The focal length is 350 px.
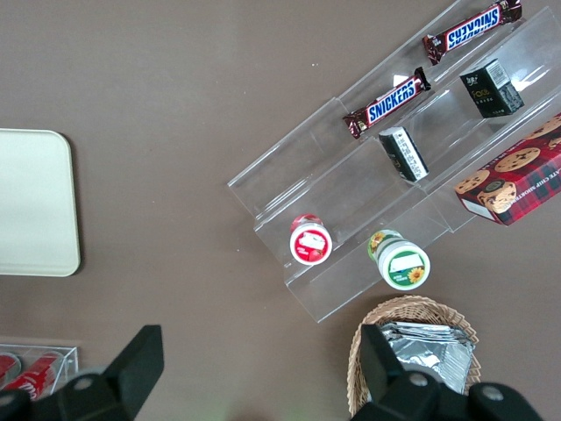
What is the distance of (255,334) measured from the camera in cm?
65.4

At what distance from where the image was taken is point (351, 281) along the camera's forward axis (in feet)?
1.780

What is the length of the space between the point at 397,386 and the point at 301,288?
1.540 ft

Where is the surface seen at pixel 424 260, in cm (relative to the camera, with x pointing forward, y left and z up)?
(36.7, -14.6, -5.6)

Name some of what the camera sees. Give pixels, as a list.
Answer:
- cream tray (36,202)

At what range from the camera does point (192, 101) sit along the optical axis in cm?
57.0

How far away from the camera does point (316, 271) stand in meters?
0.575

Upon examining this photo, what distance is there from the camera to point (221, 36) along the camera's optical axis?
550 millimetres

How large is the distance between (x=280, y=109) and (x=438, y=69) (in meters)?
0.255

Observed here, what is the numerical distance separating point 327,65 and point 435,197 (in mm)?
267

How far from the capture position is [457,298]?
0.644 meters

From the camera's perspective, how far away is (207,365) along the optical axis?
2.183ft

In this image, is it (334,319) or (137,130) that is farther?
(334,319)

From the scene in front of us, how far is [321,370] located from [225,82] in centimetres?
55.0

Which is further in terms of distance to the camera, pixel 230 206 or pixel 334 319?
pixel 334 319

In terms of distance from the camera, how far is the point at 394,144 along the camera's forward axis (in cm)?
43.2

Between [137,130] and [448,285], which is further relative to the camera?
[448,285]

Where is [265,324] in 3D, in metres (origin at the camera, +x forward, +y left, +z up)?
(0.650, 0.039, -0.217)
